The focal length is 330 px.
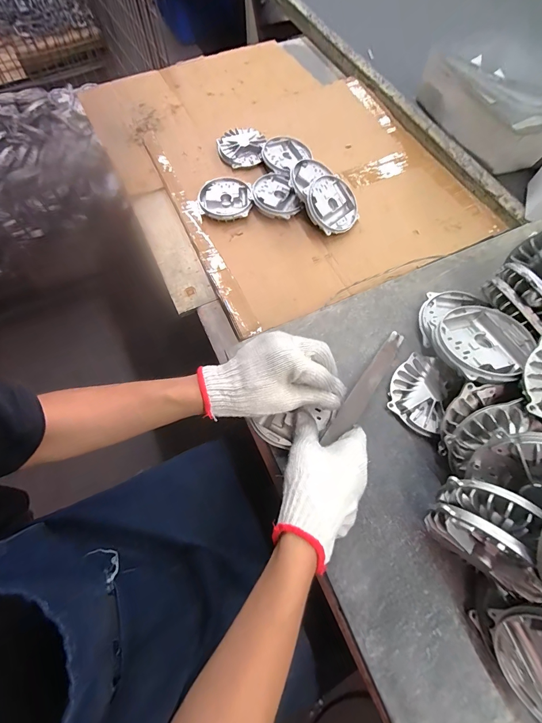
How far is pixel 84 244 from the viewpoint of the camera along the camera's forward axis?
1288 mm

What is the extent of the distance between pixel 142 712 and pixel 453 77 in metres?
1.179

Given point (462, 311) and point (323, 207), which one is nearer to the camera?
point (462, 311)

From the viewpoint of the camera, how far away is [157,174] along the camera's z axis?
72.8 cm

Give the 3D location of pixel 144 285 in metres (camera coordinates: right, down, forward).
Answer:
(-0.573, -0.345, 1.496)

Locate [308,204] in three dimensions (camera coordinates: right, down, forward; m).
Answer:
(0.070, -0.291, 0.612)

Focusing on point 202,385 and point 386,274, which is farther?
point 386,274

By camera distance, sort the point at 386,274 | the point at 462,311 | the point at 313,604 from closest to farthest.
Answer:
the point at 462,311 → the point at 313,604 → the point at 386,274

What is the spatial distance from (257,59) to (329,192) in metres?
0.612

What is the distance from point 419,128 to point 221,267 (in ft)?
1.927

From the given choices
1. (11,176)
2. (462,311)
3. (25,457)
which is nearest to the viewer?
(25,457)

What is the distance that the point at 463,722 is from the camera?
1.036 ft

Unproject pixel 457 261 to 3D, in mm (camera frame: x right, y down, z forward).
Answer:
(305, -165, 543)

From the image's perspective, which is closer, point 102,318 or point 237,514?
point 237,514

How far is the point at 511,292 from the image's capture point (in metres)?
0.412

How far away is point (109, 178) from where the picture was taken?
117.6 cm

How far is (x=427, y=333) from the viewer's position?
1.521 feet

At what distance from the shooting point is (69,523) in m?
0.425

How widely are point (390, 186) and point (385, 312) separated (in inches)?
15.05

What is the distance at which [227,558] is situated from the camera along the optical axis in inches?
18.22

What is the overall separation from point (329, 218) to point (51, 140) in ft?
4.042

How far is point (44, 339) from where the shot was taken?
1.483 m

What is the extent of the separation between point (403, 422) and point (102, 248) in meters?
1.341
